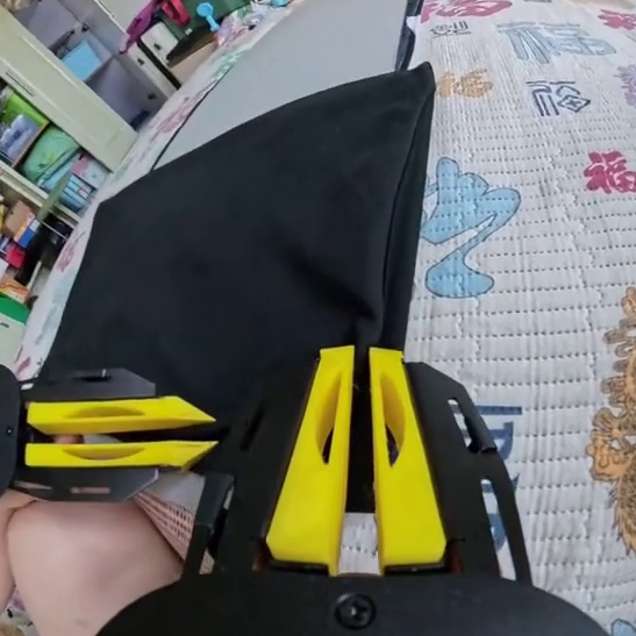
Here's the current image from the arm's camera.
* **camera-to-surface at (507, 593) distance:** 36 mm
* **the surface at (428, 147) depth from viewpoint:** 261 mm
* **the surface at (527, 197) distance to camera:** 206 mm
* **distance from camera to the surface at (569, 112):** 218 mm
